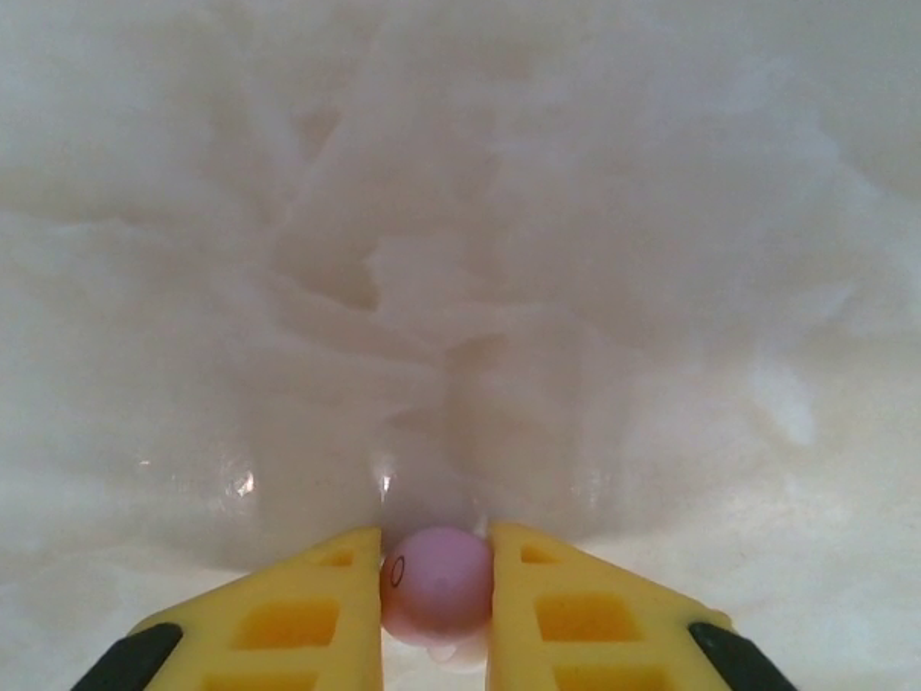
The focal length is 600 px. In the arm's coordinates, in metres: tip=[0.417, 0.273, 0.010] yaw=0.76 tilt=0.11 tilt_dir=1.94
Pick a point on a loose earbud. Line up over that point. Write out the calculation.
Loose earbud: pixel (436, 581)
Going straight down, the gripper lands at: (437, 558)
Error right in the image ≈ -0.001 m
Error up in the image ≈ 0.005 m, ignoring height (the point only appears below the landing spot because of the viewpoint)
Image right, in the arm's axes = (cos(yaw), sin(yaw)) = (cos(0.76), sin(0.76)) = (0.725, 0.689)
Image up, in the arm's axes = (-sin(yaw), cos(yaw)) = (-0.689, 0.725)
Move = error right * image right + error up * image up = -0.001 * (0.725, 0.689) + 0.005 * (-0.689, 0.725) = (-0.004, 0.003) m
Goal = tip + move = (0.417, 0.273) + (-0.004, 0.003) = (0.413, 0.276) m
Length of the move = sqrt((-0.004)^2 + 0.003^2) = 0.005 m
Lined up to begin with (within 0.02 m)? 0.005 < 0.02, so yes
